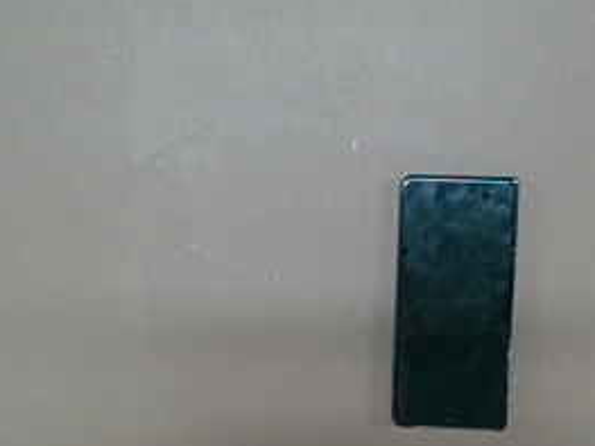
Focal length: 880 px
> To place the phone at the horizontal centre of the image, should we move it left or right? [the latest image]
left
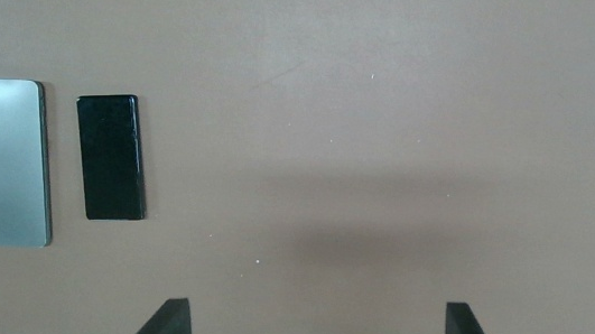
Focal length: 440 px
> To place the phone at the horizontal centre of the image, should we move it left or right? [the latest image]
right
